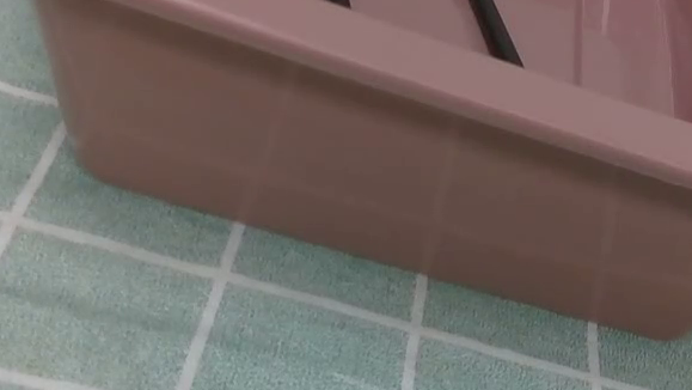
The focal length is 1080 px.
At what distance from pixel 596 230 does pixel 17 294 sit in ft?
0.412

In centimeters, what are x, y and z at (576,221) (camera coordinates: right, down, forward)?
(5.0, 0.6, 23.1)

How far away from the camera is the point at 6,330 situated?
0.234m

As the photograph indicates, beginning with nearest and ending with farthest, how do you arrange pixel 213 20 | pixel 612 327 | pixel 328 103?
pixel 213 20 < pixel 328 103 < pixel 612 327

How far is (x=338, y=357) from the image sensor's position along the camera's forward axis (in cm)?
24.9

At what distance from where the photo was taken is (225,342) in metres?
0.244

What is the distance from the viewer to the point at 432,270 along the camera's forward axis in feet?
0.878

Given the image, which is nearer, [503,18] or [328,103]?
[328,103]

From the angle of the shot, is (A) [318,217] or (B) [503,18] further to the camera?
(B) [503,18]

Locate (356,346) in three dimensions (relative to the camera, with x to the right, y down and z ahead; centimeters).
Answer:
(0.3, 3.5, 25.2)

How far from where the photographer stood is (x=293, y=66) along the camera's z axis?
8.03 inches

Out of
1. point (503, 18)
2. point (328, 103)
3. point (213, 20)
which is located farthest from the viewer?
point (503, 18)

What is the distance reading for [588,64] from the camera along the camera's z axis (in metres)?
0.352

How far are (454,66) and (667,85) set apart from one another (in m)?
0.189

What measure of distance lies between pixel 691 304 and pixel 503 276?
0.046 metres

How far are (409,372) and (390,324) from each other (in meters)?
0.014

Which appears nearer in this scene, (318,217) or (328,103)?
(328,103)

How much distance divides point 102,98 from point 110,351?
53 millimetres

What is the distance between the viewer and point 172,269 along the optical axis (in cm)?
25.4

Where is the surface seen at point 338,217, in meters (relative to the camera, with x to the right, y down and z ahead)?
(-0.002, 0.005, 0.254)

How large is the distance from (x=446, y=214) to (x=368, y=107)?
1.68 inches

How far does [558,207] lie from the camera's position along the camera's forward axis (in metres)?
0.228

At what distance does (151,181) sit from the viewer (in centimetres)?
25.9
